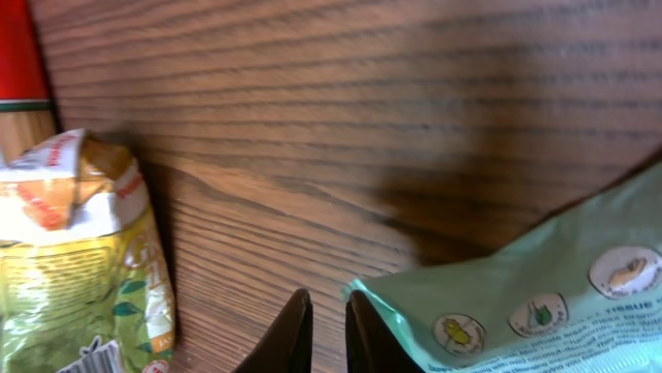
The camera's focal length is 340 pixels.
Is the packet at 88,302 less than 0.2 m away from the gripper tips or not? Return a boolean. True
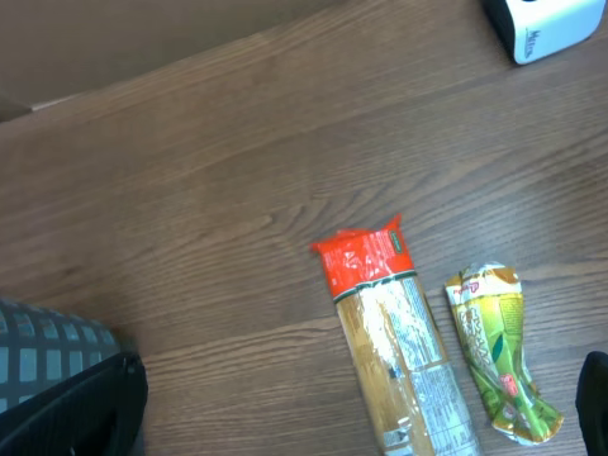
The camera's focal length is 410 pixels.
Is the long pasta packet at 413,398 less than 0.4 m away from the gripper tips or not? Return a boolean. True
